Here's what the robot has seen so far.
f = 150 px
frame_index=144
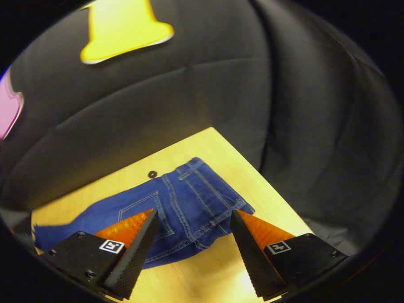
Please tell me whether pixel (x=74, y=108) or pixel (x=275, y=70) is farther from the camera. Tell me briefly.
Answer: Pixel (x=275, y=70), by depth.
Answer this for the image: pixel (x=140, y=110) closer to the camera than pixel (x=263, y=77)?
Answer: yes
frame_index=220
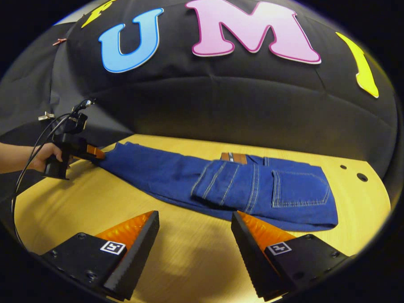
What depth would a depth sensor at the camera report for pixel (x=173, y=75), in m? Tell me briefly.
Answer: 0.377m.
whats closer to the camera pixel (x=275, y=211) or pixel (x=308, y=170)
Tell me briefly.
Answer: Pixel (x=275, y=211) sits closer.
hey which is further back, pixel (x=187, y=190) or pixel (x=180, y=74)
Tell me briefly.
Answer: pixel (x=180, y=74)
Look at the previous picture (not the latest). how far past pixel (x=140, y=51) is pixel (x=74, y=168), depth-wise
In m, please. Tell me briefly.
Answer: I'd say 0.091m.
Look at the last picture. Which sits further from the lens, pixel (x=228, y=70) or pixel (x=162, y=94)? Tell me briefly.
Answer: Pixel (x=162, y=94) is further away.
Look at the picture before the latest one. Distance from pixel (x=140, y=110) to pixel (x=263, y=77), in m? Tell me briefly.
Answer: 0.311m or so.
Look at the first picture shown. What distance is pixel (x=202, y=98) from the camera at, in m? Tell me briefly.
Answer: Somewhere near 0.280m.
